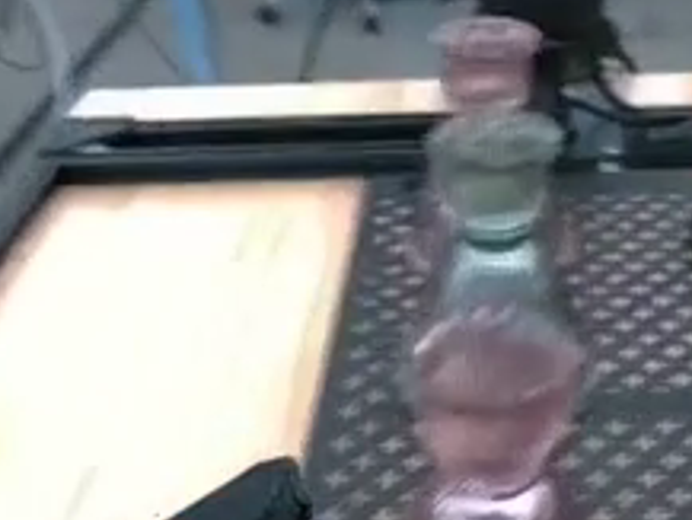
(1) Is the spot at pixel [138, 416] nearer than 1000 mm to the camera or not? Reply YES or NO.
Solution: YES.
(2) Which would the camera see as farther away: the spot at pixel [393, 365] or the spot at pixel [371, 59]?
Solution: The spot at pixel [371, 59].
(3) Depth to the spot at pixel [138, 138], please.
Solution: 859 mm.
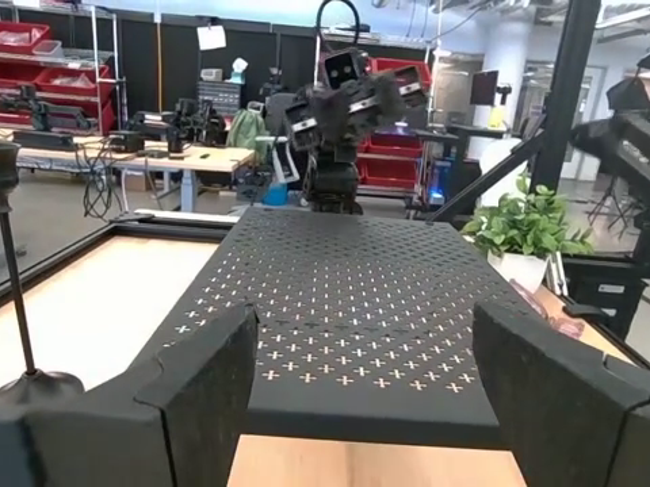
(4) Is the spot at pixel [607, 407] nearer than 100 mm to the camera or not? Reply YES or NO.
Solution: YES.
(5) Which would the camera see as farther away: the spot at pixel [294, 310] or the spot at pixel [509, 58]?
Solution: The spot at pixel [509, 58].
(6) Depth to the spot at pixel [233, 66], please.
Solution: 4382 mm.
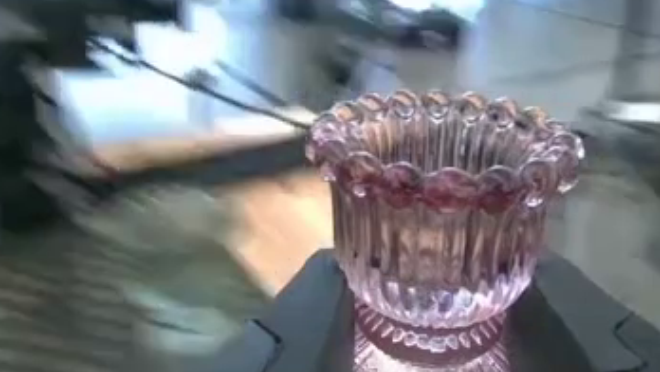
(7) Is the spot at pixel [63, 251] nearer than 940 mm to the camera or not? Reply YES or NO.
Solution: YES.
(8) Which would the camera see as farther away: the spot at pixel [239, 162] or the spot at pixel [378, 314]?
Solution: The spot at pixel [239, 162].
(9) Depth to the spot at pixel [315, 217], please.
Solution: 642 mm.
